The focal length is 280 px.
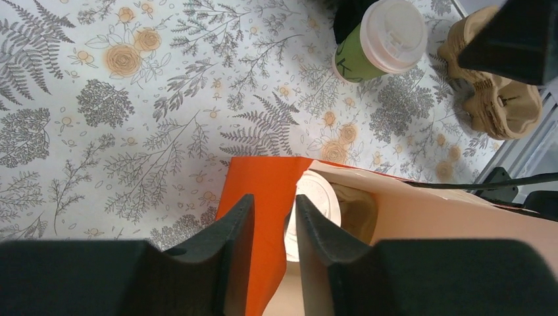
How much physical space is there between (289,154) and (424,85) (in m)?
0.278

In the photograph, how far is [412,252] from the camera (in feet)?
0.110

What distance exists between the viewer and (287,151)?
1.355ft

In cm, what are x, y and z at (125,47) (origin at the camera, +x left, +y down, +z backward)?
(19.4, -14.2, -35.1)

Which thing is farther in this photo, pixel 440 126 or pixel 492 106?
pixel 440 126

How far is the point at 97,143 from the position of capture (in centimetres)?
34.0

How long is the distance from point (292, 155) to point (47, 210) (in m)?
0.308

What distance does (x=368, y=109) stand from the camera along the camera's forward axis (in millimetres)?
455

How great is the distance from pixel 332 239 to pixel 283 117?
13.32 inches

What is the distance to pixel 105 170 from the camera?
342mm

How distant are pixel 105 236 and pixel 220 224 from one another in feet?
1.039

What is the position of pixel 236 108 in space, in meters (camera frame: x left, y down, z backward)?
(0.061, -0.073, -0.392)

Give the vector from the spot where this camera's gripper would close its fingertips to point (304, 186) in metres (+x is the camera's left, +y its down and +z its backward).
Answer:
(-0.026, 0.006, -0.130)

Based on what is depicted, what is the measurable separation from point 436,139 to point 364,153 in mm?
150

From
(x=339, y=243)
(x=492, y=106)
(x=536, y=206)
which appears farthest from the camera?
(x=492, y=106)

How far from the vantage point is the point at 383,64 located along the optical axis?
333 mm

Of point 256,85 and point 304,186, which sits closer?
point 304,186

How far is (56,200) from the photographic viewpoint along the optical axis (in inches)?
12.87

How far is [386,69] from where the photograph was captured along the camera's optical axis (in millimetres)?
338

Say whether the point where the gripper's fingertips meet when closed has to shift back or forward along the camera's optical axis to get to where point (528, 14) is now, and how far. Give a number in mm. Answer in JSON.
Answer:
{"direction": "forward", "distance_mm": 36}

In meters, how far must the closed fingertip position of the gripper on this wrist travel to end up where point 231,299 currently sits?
0.077

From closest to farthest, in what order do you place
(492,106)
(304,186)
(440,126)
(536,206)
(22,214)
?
(304,186) → (22,214) → (536,206) → (492,106) → (440,126)

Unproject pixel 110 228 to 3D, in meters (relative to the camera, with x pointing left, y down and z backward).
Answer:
(0.208, 0.082, -0.343)

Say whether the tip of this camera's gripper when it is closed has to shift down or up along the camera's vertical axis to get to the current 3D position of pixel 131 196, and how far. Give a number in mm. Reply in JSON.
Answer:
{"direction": "down", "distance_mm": 25}

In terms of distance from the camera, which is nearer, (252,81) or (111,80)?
(111,80)

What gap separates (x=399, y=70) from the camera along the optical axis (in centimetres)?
34.0

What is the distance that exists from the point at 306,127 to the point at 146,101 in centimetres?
22.1
